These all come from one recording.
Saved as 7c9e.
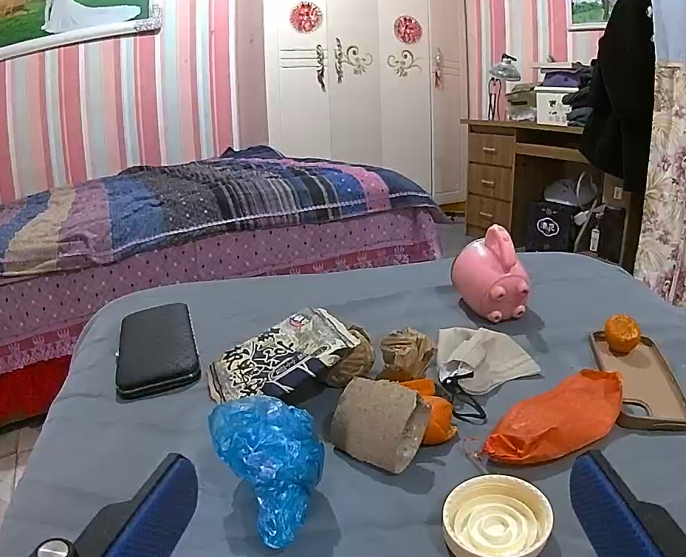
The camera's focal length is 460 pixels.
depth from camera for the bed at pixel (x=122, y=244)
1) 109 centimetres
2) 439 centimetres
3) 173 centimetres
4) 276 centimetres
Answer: 1)
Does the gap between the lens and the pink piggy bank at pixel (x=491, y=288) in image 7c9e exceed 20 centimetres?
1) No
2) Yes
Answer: 2)
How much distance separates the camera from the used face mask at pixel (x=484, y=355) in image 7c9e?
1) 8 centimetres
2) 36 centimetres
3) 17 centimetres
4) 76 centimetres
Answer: 2)
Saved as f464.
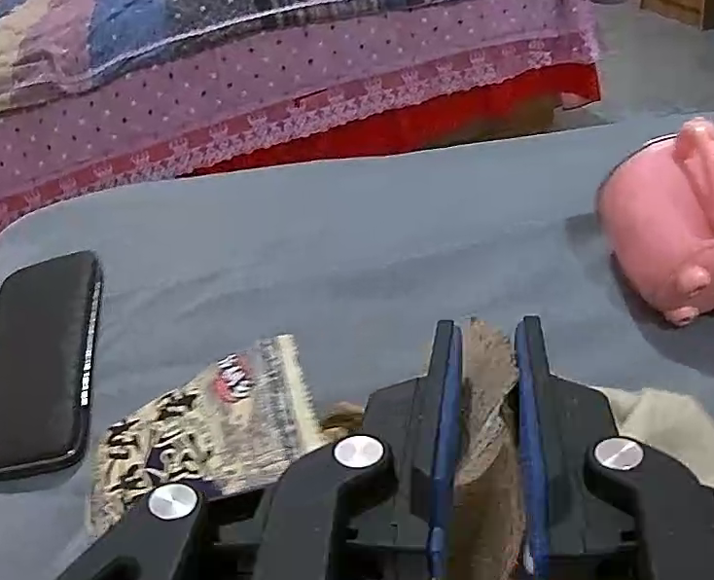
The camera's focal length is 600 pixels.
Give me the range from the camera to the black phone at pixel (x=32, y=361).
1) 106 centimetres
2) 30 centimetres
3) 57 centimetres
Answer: 2)
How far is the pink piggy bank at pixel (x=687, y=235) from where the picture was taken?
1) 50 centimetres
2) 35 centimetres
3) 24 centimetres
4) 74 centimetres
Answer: 3)
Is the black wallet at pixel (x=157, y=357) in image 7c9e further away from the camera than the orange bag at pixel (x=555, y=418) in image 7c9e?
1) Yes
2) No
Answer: 1)
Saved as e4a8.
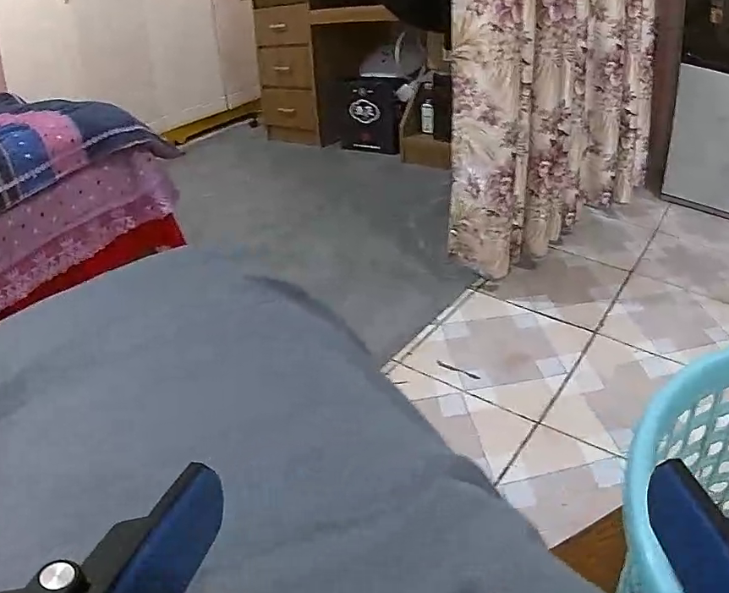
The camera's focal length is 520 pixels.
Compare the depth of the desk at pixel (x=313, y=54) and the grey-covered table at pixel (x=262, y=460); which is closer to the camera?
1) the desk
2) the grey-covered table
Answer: 2)
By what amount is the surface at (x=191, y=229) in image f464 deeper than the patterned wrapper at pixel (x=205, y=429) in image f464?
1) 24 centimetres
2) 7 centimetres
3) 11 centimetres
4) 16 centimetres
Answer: 4)
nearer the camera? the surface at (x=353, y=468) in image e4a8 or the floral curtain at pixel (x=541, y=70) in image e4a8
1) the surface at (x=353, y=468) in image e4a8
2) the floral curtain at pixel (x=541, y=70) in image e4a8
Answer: 1)
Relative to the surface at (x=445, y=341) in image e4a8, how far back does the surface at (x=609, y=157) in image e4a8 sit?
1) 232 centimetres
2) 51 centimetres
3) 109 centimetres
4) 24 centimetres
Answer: 4)
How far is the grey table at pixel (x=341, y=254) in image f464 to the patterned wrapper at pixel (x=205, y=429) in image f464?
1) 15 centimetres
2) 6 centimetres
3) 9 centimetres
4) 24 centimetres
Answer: 1)
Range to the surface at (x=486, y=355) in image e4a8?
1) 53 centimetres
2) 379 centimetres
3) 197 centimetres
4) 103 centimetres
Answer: 4)
